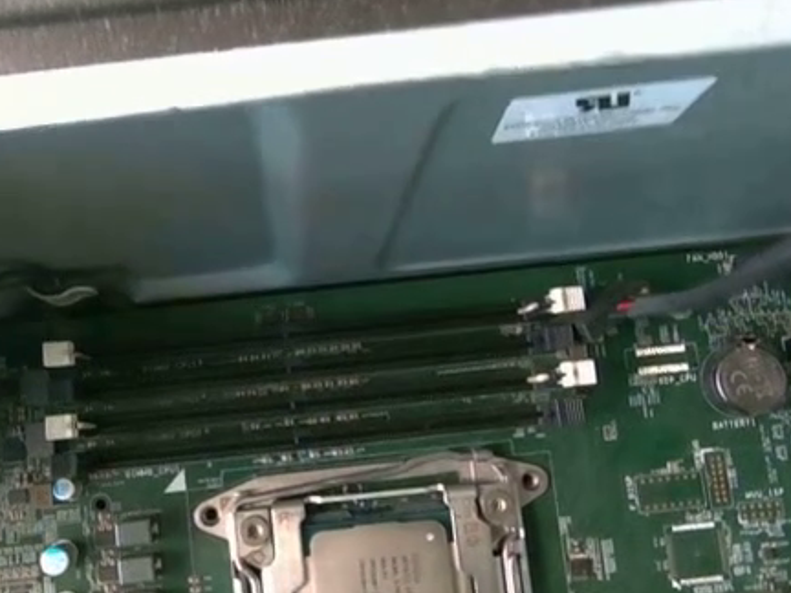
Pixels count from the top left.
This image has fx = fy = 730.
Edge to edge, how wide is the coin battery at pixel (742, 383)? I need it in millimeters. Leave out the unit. 22
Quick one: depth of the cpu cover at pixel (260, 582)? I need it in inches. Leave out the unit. 8.1
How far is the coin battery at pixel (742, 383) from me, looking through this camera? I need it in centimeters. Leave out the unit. 20.9
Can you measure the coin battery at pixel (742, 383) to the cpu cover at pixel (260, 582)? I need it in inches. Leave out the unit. 5.9
